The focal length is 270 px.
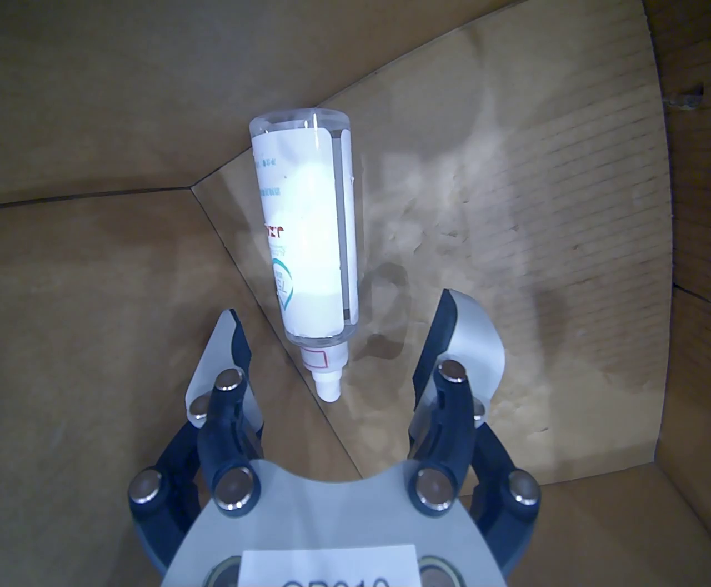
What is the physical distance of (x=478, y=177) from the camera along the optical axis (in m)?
0.13

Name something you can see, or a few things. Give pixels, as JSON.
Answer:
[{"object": "bottle", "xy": [305, 234]}]

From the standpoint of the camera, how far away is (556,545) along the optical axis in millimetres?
168

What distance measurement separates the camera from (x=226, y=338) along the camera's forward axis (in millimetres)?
104

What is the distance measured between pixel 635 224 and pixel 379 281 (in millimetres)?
134

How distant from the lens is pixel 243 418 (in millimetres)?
79

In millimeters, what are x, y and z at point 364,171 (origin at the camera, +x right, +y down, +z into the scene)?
(8, -65, 140)

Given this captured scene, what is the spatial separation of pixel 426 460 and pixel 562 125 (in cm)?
15.4

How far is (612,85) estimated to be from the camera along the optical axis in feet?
0.34

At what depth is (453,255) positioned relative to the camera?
5.85 inches

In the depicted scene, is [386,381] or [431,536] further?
[386,381]

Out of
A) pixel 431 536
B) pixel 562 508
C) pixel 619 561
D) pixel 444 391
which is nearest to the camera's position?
pixel 431 536

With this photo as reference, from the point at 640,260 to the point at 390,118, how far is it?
0.15 m

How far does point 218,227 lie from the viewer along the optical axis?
166mm

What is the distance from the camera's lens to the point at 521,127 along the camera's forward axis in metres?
0.12

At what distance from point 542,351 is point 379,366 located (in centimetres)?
10.1

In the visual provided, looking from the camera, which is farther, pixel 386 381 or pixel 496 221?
pixel 386 381

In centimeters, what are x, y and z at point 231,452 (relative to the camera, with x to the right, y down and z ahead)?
(-2.9, 3.9, 6.7)
